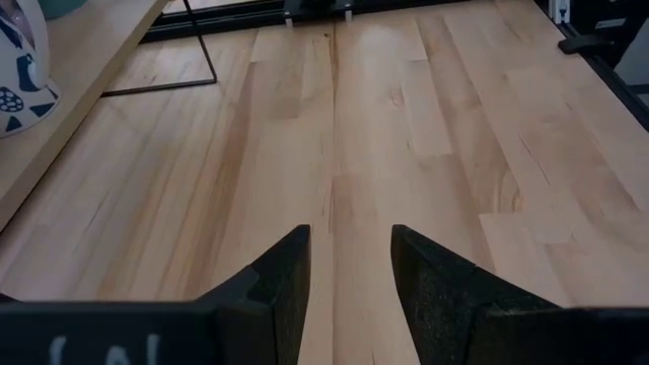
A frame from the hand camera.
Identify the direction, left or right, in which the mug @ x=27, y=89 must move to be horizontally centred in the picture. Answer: right
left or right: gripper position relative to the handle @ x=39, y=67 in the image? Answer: right
